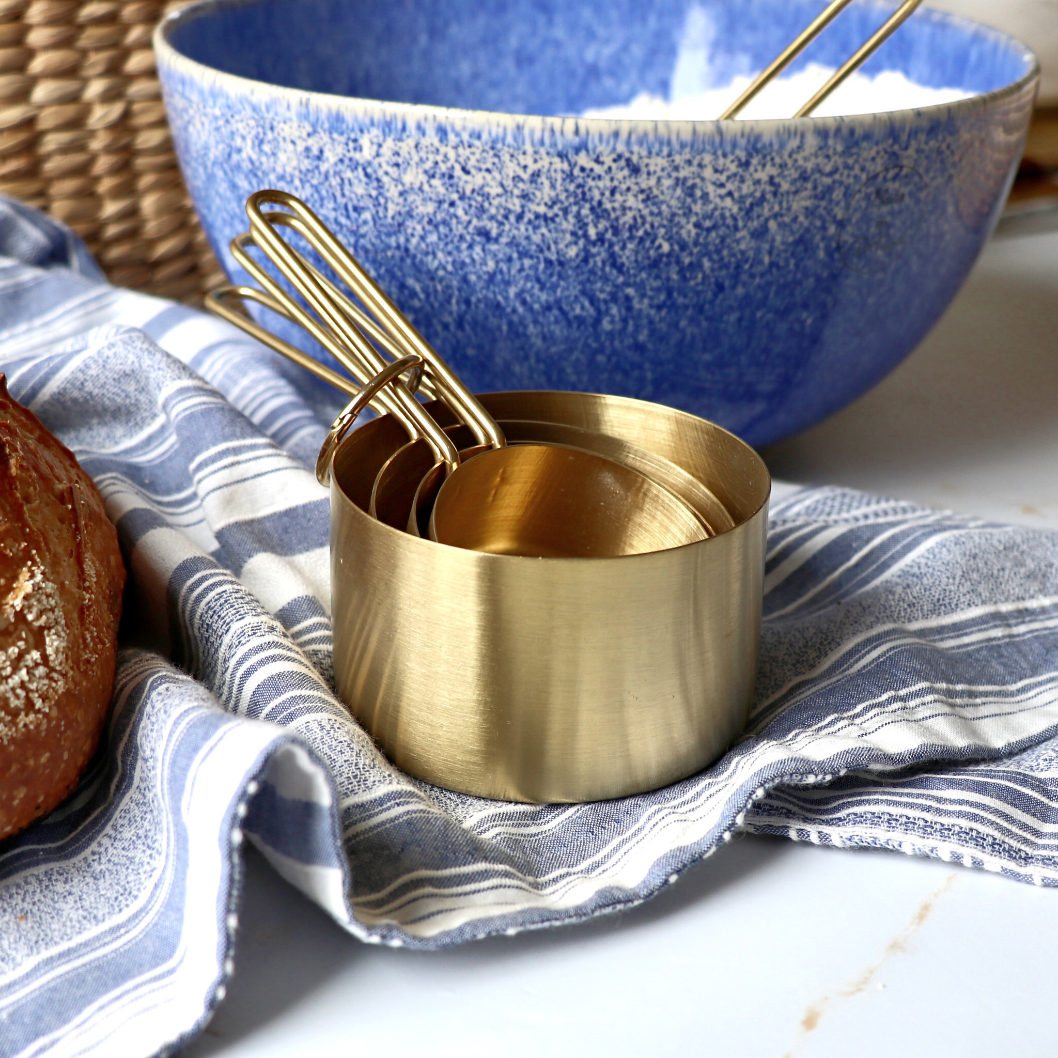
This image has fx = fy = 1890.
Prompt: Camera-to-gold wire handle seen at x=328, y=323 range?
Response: 383 millimetres

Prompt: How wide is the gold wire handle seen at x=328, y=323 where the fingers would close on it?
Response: 15 millimetres

